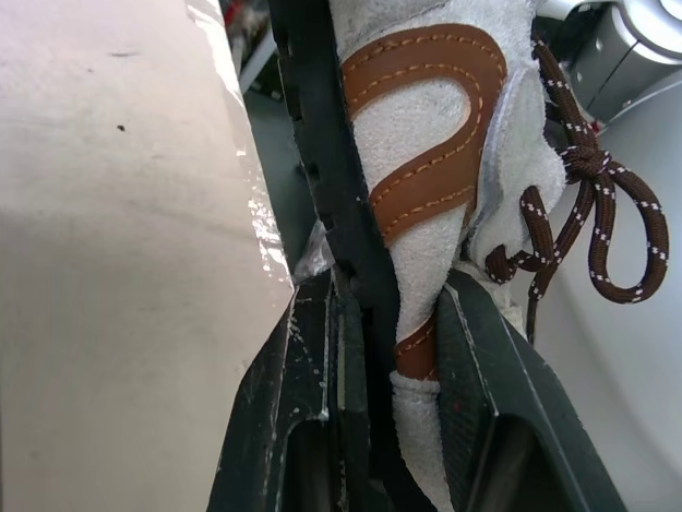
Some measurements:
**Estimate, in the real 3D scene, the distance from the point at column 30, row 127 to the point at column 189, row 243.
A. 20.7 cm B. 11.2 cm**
B

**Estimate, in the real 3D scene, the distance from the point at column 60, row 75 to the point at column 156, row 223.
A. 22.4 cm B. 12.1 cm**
B

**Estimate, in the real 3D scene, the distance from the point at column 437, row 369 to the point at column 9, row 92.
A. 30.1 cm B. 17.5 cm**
A

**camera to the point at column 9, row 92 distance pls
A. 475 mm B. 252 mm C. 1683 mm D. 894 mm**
B

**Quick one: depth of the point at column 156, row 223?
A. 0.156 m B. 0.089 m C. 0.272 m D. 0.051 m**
C

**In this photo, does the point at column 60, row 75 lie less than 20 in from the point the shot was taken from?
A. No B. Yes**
B

